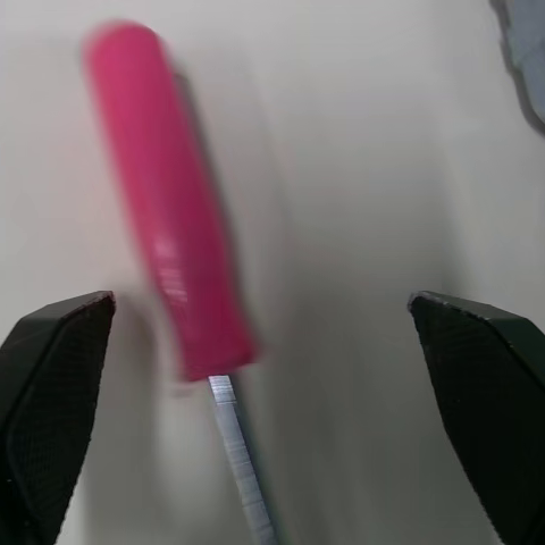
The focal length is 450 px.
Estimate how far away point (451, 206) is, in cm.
12.7
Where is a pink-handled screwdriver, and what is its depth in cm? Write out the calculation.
Position in the image: (169, 267)
Edge pixels: (161, 294), (231, 272)
Size in pixels = sqrt((231 - 161)^2 + (294 - 272)^2) = 73 px
True size ≈ 1.7 cm
Distance = focal length * true size / size in pixels = 450 * 1.7 / 73 = 10.5 cm
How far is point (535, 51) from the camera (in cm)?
13.1
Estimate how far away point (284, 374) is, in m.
0.11
